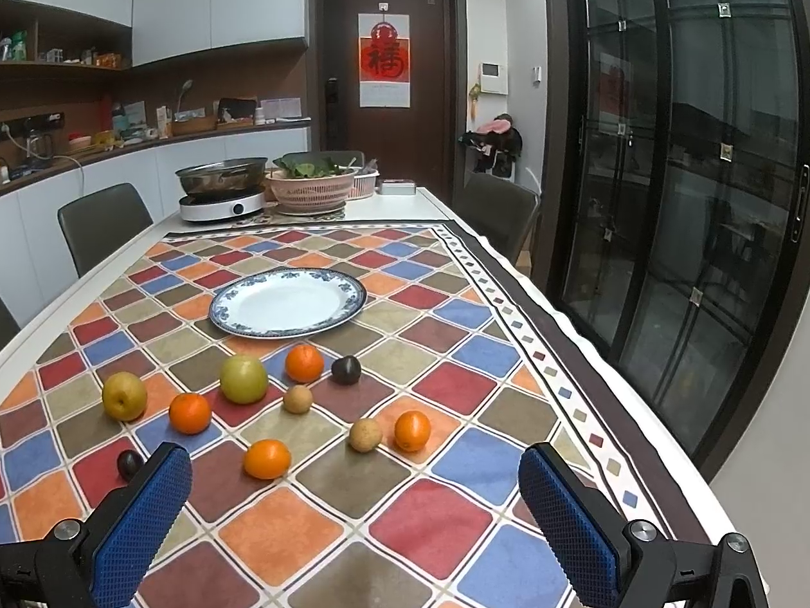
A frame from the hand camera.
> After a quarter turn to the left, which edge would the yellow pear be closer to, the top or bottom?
bottom
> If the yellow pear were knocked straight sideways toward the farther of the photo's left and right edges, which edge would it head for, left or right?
right
